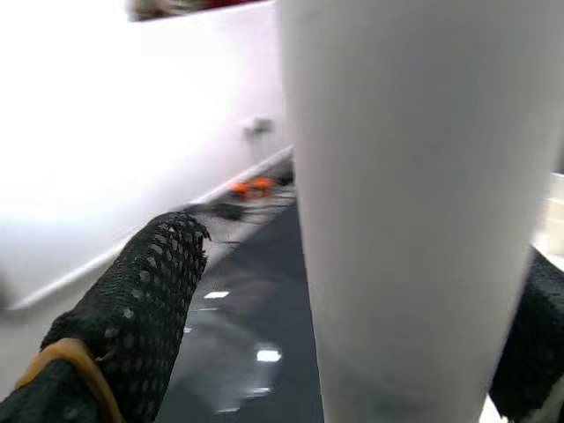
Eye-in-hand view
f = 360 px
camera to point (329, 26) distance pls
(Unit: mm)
50 mm
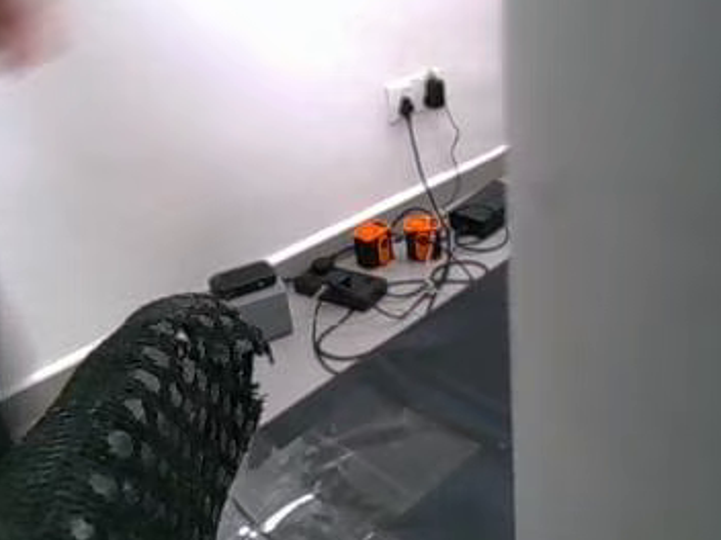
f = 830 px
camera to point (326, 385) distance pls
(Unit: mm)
346 mm
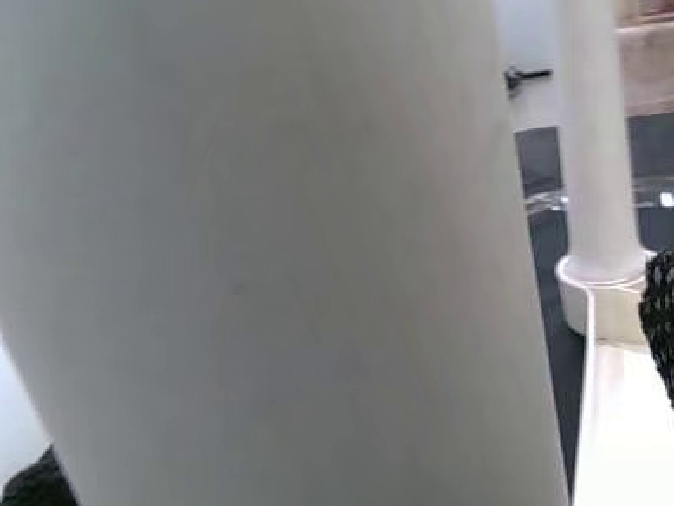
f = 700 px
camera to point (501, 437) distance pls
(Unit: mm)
62 mm
